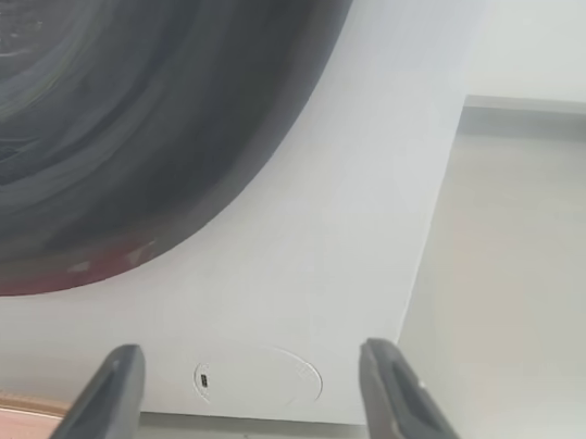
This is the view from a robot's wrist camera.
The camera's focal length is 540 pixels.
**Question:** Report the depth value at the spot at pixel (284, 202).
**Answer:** roughly 32.0 cm

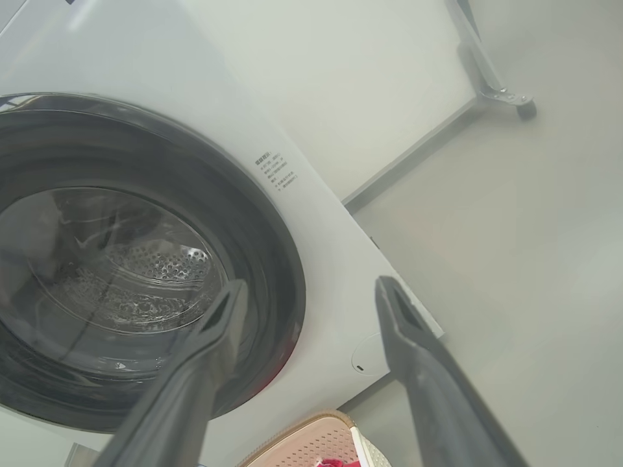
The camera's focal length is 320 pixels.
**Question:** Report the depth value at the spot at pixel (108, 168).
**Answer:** roughly 31.5 cm

